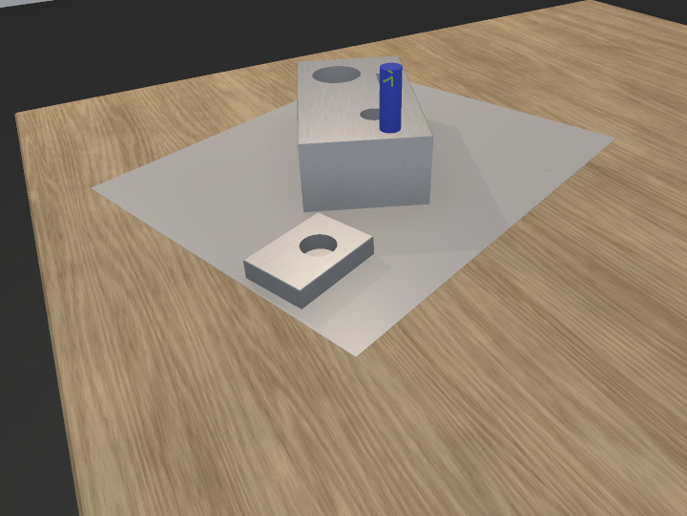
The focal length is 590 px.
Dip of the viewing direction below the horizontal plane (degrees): 37
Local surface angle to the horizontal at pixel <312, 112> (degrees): 0
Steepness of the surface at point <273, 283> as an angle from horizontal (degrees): 89
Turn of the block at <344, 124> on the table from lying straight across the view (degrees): 86
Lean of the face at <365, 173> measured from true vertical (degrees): 0
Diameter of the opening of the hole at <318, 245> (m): 0.023
